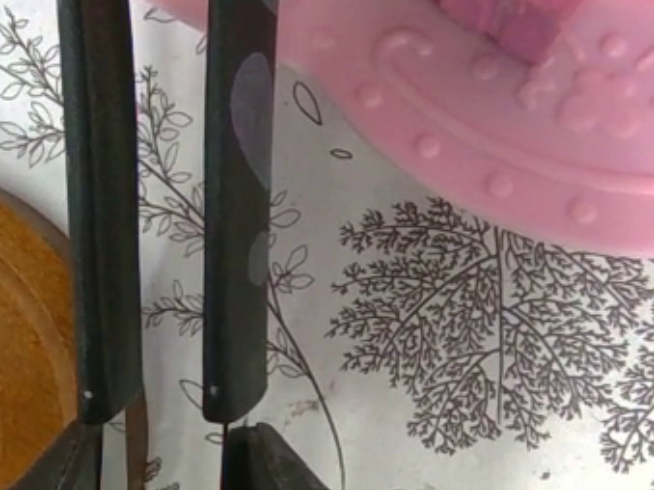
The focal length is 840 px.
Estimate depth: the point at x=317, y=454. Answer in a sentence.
By my estimate, the point at x=317, y=454 is 159 mm from the camera.
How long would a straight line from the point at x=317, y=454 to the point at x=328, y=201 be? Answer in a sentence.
Going straight from the point at x=317, y=454 to the point at x=328, y=201 covers 48 mm.
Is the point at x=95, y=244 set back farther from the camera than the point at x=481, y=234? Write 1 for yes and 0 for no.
0
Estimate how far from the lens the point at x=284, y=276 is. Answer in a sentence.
The estimated depth of the point at x=284, y=276 from the camera is 160 mm.
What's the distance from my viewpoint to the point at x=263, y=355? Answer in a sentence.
In camera coordinates, the point at x=263, y=355 has a depth of 124 mm.
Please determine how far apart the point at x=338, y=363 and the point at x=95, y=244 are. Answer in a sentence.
As the crow flies, the point at x=338, y=363 to the point at x=95, y=244 is 58 mm.
